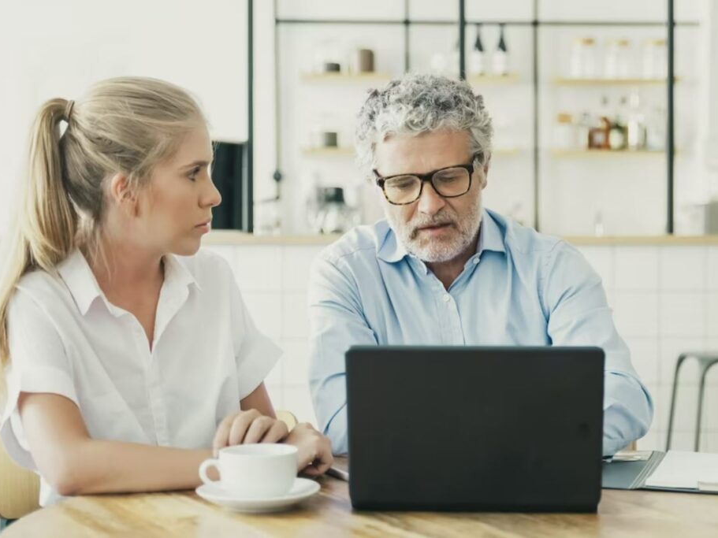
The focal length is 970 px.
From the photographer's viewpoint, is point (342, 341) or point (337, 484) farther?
point (342, 341)

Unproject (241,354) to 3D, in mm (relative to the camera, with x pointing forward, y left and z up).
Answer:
(1551, 187, -137)

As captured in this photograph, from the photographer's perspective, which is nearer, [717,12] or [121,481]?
[121,481]

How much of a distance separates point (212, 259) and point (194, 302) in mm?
110

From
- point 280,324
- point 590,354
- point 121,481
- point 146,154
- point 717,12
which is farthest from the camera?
point 717,12

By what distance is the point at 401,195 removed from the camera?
1.67 m

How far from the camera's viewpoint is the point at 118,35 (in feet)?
19.1

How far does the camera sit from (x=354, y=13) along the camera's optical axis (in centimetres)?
602

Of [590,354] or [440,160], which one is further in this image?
[440,160]

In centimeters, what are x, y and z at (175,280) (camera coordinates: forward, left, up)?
(148, 28, -2)

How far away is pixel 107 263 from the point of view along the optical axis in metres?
1.42

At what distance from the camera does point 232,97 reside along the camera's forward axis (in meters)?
5.89

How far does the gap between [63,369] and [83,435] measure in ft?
0.38

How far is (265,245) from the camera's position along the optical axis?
3549 mm

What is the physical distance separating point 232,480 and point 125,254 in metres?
0.53

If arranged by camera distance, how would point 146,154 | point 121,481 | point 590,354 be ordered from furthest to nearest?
1. point 146,154
2. point 121,481
3. point 590,354

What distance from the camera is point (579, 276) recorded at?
170cm

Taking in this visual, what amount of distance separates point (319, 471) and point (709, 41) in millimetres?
4929

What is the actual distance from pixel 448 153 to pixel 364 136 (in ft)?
0.54

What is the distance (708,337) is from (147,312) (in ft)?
8.88

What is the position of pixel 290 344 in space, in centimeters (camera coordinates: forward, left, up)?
(359, 25, -28)

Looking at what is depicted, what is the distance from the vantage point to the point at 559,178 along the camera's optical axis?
237 inches

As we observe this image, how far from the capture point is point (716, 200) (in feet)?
14.1
